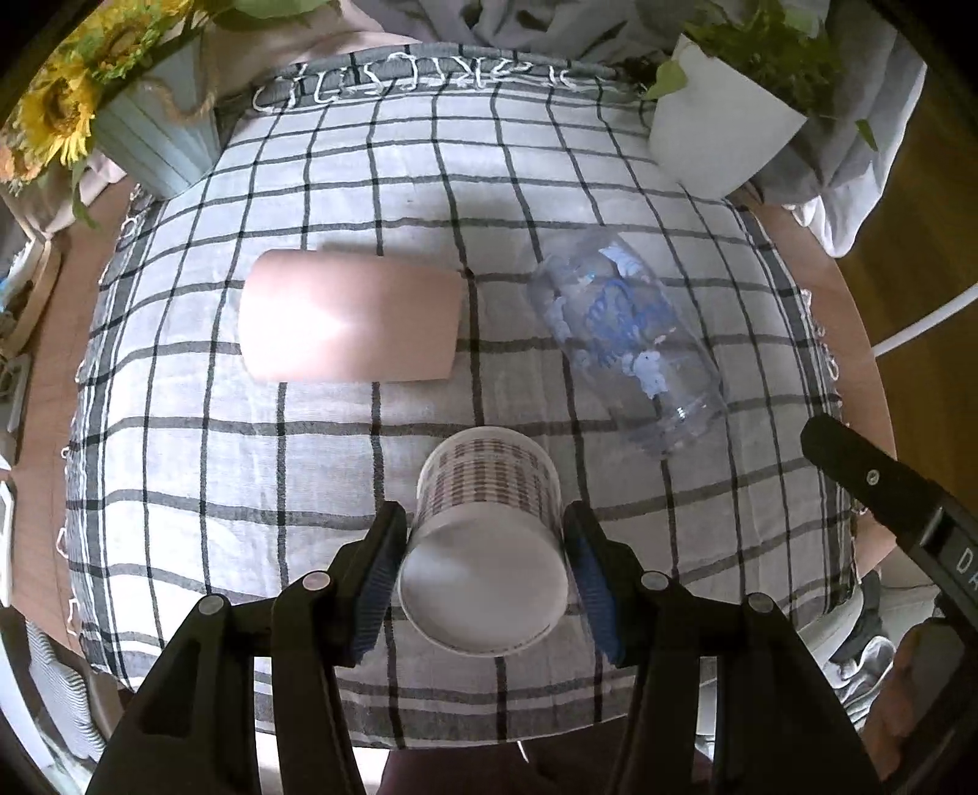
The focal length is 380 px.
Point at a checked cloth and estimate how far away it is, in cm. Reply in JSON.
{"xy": [208, 479], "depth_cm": 18.7}
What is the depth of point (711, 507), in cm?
21.1
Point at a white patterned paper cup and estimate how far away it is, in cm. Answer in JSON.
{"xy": [483, 572], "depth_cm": 9.3}
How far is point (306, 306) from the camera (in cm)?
15.2
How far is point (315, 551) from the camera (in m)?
0.18
